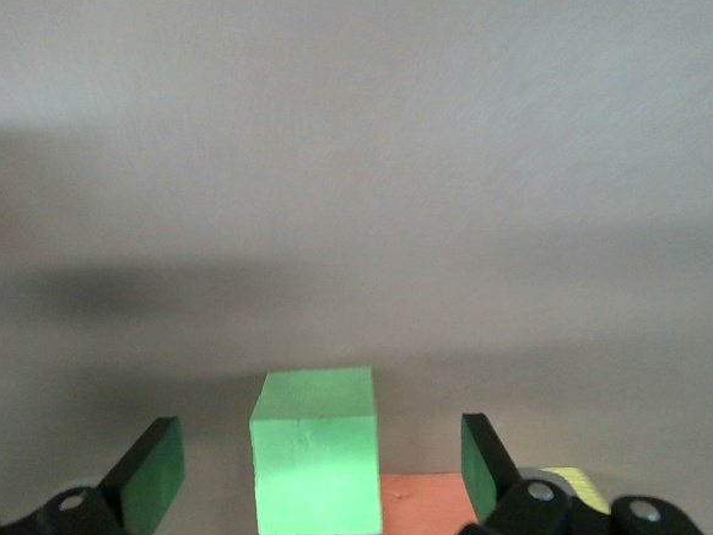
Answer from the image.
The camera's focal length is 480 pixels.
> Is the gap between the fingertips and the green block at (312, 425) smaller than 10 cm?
Yes.
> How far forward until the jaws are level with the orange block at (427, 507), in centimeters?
8 cm.
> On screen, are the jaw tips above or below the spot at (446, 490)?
Above.
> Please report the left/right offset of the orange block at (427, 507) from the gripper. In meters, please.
0.05 m to the right.
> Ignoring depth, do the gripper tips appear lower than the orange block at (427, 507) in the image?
No.
